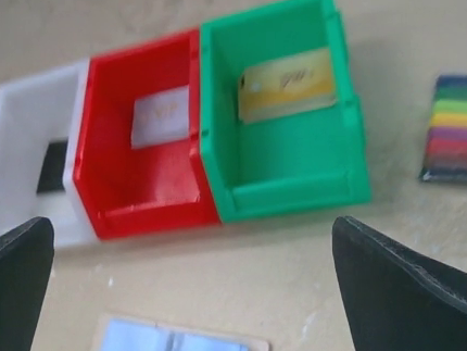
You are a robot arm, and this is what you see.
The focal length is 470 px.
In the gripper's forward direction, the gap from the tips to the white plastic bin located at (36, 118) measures 30.4 cm.
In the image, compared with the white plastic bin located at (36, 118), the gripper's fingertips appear lower.
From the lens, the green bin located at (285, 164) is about 42.5 cm away.
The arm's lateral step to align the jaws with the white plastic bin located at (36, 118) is 18.0 cm left.
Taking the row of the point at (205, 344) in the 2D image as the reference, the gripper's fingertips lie above it.
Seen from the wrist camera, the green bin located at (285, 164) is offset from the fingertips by 8.1 cm right.
